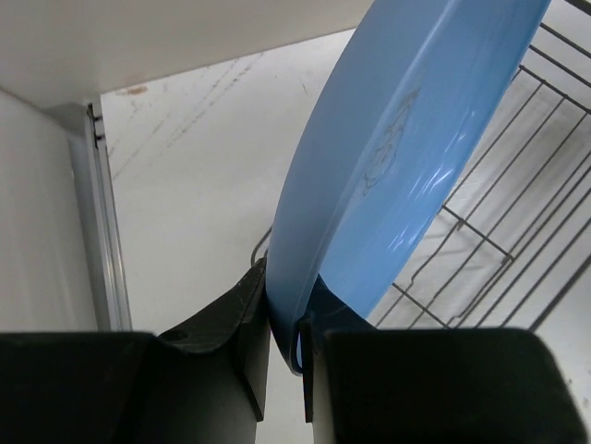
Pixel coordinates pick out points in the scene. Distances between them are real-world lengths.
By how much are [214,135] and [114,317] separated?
289 millimetres

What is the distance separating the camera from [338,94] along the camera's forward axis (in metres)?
0.081

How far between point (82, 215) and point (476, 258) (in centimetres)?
56.7

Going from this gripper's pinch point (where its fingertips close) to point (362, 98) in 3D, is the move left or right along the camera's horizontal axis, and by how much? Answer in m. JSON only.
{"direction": "right", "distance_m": 0.019}

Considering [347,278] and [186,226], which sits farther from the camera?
[186,226]

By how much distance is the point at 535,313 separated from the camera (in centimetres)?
42.3

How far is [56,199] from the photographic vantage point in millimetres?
527

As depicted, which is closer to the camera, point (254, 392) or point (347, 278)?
point (254, 392)

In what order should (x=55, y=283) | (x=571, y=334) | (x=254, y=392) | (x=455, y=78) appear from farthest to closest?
(x=55, y=283) > (x=571, y=334) > (x=455, y=78) > (x=254, y=392)

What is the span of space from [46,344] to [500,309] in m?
0.484

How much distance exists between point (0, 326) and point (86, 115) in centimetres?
31.8

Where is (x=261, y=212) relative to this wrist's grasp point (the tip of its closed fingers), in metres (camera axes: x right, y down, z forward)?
(-0.042, -0.036, 0.325)

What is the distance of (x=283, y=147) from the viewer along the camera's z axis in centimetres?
47.8

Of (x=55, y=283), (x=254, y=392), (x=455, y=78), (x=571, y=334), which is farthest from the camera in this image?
(x=55, y=283)

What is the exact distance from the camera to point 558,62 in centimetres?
43.5

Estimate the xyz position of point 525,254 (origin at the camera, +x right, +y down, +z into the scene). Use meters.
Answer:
(0.273, 0.033, 0.428)

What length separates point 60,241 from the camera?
51.5cm

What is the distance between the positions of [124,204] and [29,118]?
0.187 meters

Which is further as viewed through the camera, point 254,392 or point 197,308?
point 197,308

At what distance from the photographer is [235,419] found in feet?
0.228

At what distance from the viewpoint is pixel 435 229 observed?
445 millimetres

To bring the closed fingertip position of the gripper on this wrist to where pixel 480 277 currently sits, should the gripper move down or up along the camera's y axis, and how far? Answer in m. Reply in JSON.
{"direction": "down", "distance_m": 0.044}

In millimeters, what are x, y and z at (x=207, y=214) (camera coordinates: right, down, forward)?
(-122, -17, 485)

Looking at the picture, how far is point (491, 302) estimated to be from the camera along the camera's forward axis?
0.430 metres

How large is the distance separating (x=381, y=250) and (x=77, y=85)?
0.500 meters

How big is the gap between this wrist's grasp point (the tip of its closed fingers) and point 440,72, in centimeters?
11.7

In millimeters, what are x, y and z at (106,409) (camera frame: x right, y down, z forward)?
(-16, 15, 30)
